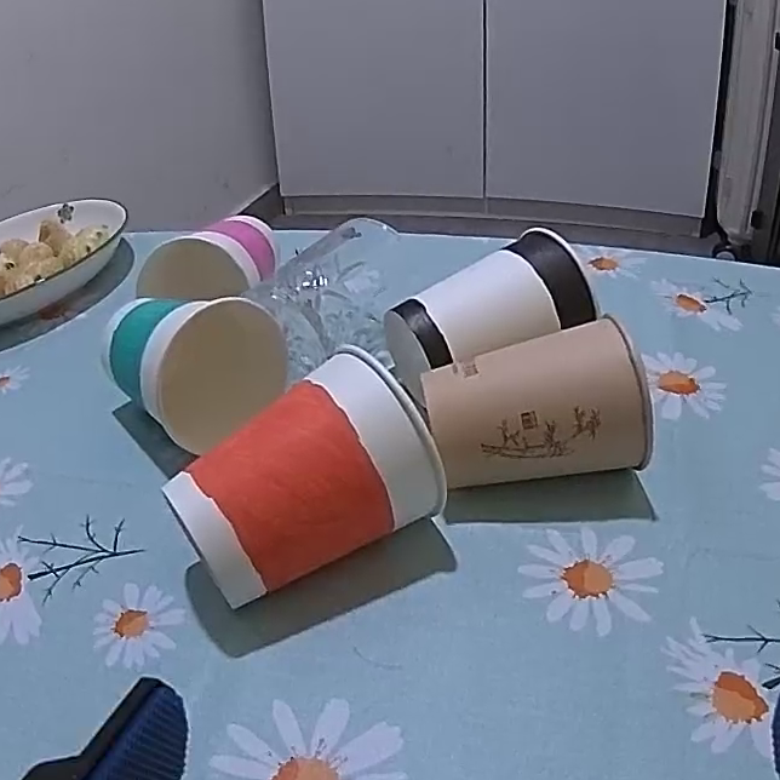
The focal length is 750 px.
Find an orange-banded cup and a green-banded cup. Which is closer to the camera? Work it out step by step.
Orange-banded cup: at (309, 489), depth ≈ 25.7 cm
Green-banded cup: at (200, 372), depth ≈ 32.0 cm
Compare the depths: 25.7 < 32.0
Closer: orange-banded cup
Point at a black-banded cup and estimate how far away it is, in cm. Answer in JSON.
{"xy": [497, 302], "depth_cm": 34.8}
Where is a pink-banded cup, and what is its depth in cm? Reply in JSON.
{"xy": [212, 259], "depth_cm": 38.4}
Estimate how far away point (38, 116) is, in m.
0.870
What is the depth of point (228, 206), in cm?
151.2
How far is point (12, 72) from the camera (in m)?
0.786
